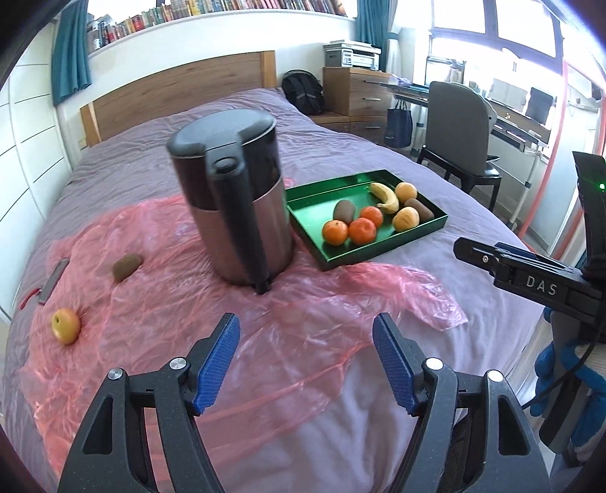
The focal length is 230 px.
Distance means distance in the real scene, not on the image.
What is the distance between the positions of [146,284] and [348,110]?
1.83 m

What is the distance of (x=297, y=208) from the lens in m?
0.48

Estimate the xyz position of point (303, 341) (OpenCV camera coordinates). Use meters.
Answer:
(-0.001, 0.102, 0.265)

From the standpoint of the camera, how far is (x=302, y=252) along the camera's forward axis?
39.3 centimetres

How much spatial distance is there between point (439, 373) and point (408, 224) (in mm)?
359

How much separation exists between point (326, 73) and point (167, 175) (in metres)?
1.71

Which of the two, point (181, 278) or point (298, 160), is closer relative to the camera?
point (181, 278)

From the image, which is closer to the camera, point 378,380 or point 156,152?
point 378,380

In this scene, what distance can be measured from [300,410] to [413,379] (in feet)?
0.63

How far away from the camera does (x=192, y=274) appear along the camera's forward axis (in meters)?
0.36

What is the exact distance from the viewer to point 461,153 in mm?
910

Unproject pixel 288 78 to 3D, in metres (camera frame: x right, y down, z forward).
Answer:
(-0.124, -1.408, 1.456)

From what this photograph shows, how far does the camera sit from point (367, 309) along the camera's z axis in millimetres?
285

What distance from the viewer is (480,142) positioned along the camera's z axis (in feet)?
2.55

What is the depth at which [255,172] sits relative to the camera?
9.14 inches

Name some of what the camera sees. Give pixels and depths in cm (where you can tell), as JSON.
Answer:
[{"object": "green tray", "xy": [378, 251], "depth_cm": 37.1}, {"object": "loose kiwi", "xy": [127, 266], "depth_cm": 34.9}, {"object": "pink plastic sheet", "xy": [264, 341], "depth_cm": 27.3}, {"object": "yellow apple", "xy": [66, 325]}]

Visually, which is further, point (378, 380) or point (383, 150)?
point (383, 150)

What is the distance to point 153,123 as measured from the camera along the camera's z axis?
3.494 ft
